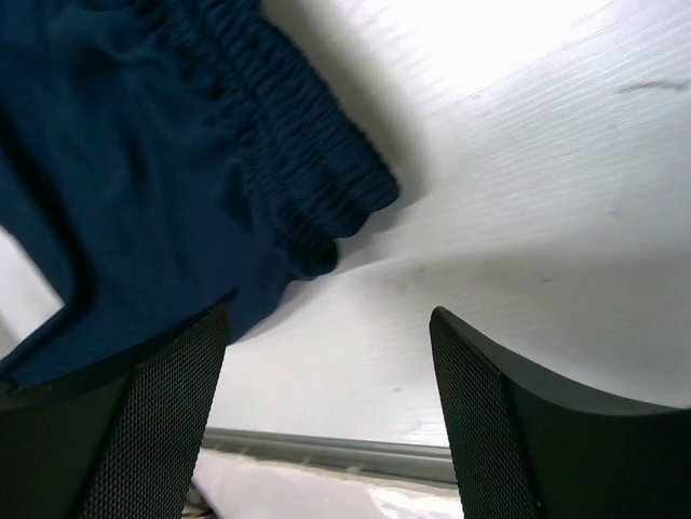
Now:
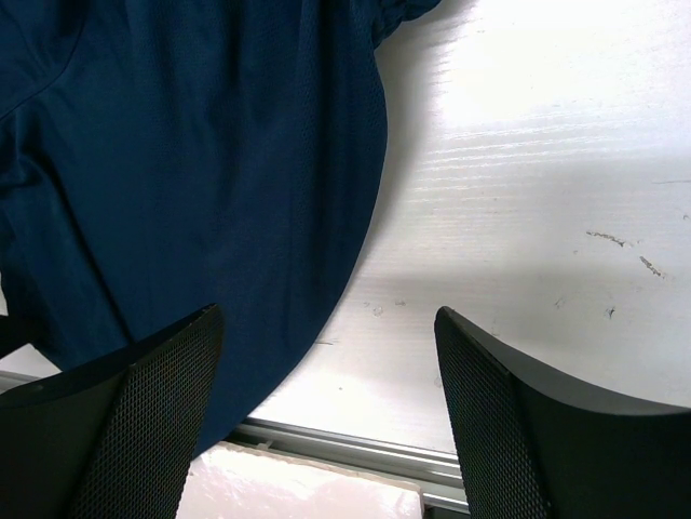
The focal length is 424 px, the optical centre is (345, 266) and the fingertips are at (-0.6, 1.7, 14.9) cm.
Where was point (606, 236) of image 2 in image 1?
[648, 85]
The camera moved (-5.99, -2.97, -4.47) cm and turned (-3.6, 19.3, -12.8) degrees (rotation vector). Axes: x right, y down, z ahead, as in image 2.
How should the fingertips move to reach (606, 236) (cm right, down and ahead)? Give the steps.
Match in image 1: (648, 85)
Lens distortion: small
Without the rotation = (648, 85) rotated by (3.6, -19.3, 12.8) degrees = (502, 133)
Shift in x = 502 - 606 = -104 px
Pixels from centre = 502 - 345 = 157 px
Depth = (focal length · move right - pixels from centre · move ahead) / shift = (424 · (-5.99) - 157 · (-4.47)) / (-104) = (-2539.76 - (-701.79)) / (-104) = -1837.97 / (-104) = 17.7 cm
Right of the camera = (x - centre x) · depth / focal length = (606 - 345) · 17.7 / 424 = 10.9 cm
Down from the camera = (y - centre y) · depth / focal length = (236 - 266) · 17.7 / 424 = -1.3 cm
From the fingertips = (right, down, depth) - fingertips = (10.9, -1.3, 17.7) - (-0.6, 1.7, 14.9) = (11.5, -3.0, 2.8) cm
Between the fingers? no
